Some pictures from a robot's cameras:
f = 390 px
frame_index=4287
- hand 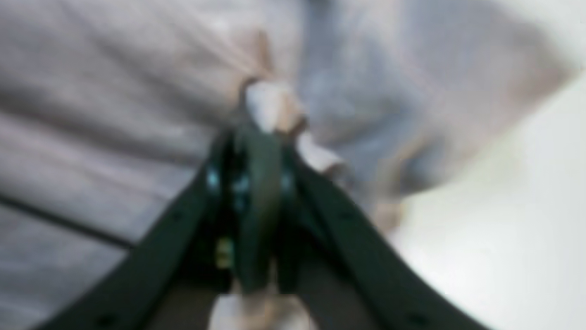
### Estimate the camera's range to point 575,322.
Maybe 6.5 inches.

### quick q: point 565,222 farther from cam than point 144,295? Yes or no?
yes

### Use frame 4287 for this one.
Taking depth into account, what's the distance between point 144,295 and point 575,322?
Roughly 7.2 inches.

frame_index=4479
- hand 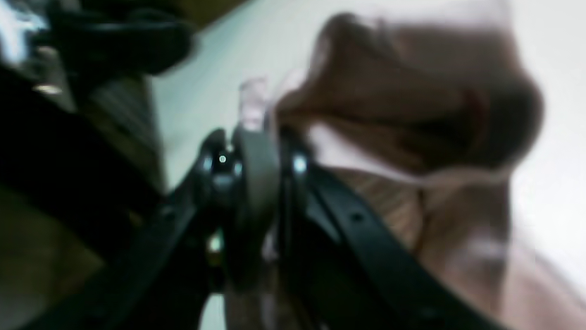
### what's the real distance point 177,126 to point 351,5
Close to 9.0 inches.

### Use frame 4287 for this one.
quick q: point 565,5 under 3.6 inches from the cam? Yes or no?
no

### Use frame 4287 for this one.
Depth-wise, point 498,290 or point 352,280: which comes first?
Point 352,280 is nearer the lens.

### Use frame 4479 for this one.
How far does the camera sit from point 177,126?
About 16.8 inches.

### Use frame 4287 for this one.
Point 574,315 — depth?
I'd estimate 6.5 inches.

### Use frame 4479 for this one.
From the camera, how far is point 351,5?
Its depth is about 16.7 inches.

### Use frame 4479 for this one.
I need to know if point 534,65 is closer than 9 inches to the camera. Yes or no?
no

